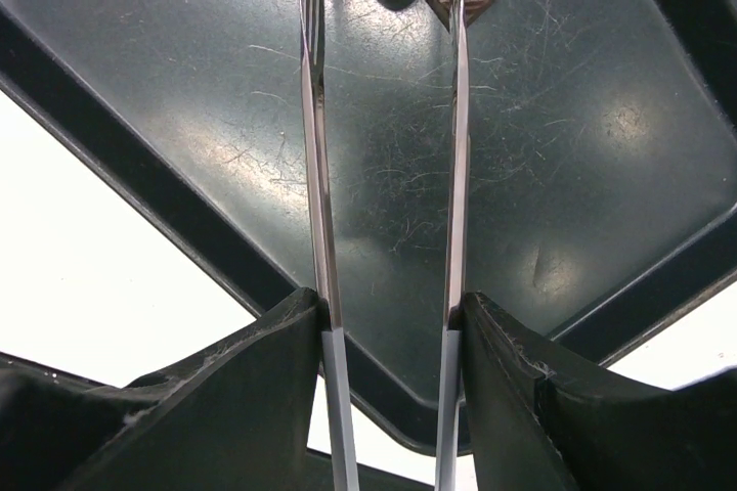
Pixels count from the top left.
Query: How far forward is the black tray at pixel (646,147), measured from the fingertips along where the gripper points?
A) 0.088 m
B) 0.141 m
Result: A)
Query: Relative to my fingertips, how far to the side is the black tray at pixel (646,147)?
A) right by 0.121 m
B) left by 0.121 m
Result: A)
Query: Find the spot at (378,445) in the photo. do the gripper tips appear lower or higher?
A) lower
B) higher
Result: B)
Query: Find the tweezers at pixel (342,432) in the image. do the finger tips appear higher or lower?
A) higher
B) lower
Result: A)
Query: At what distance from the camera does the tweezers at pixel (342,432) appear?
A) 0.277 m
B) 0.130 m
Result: B)
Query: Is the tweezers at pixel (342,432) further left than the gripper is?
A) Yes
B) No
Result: A)
